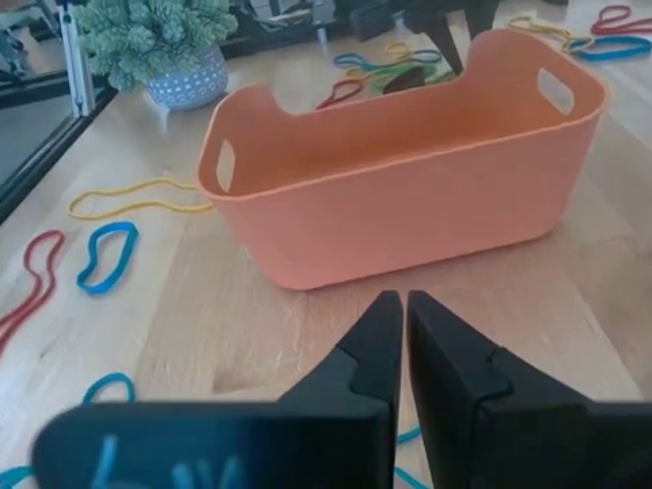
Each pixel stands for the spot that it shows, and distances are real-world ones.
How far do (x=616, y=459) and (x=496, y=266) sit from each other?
0.719 ft

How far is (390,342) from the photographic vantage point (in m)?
0.075

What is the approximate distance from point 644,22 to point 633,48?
0.259 feet

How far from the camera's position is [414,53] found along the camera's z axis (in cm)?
51.1

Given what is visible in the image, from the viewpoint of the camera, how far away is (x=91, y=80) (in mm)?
591

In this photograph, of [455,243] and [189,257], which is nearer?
[455,243]

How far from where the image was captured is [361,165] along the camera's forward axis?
1.133 ft

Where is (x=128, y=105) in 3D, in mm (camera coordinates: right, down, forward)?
(-254, -180, 589)

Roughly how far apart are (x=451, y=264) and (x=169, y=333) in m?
0.168

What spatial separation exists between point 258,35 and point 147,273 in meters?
0.449

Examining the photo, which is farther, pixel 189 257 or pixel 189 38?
pixel 189 38

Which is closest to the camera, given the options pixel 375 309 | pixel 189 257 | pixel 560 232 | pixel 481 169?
pixel 375 309

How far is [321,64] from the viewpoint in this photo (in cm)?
55.5

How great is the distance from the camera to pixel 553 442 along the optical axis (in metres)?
0.041

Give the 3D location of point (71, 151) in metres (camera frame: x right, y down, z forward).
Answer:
(-0.278, -0.102, 0.504)

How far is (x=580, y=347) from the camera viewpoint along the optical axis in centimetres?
19.1

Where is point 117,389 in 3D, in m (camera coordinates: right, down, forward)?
(-0.109, 0.076, 0.239)

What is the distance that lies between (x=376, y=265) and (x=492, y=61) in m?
0.171

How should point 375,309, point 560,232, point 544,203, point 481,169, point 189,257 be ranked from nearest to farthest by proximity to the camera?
point 375,309 < point 481,169 < point 544,203 < point 560,232 < point 189,257

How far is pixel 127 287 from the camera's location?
0.304 metres

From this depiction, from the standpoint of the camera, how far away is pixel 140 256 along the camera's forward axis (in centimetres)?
32.8

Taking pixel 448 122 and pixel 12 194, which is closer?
pixel 448 122

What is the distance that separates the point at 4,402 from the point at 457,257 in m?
0.261
